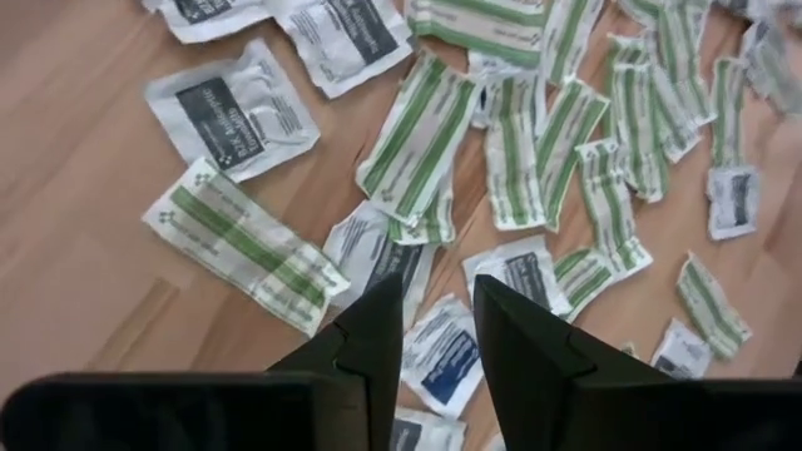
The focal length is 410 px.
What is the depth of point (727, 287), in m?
0.295
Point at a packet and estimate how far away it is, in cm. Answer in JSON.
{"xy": [204, 217], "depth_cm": 16.7}
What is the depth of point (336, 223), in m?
0.189
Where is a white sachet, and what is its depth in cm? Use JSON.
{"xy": [441, 365], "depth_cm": 20.8}
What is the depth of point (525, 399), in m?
0.073
